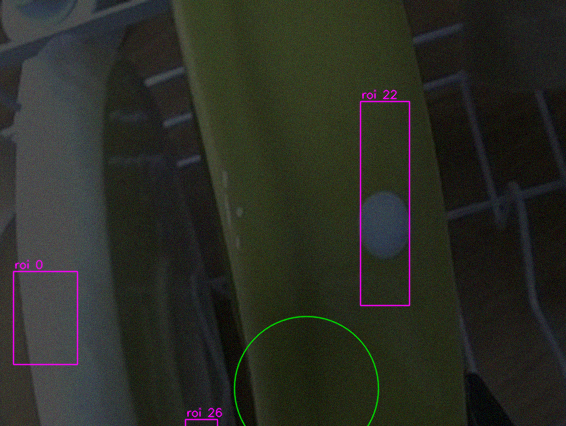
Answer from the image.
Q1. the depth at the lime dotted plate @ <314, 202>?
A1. 8.0 centimeters

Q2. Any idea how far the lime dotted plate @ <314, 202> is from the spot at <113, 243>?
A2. 10.6 centimeters

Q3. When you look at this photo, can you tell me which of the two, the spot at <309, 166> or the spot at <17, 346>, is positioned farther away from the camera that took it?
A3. the spot at <17, 346>

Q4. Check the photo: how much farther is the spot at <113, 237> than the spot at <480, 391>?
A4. 5.3 centimeters

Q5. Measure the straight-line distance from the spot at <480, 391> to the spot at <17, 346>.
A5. 14.1 centimeters

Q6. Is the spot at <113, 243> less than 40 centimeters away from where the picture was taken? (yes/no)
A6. yes

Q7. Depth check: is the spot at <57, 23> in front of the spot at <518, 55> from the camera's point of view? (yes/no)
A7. no

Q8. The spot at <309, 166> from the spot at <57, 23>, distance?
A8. 37.8 centimeters

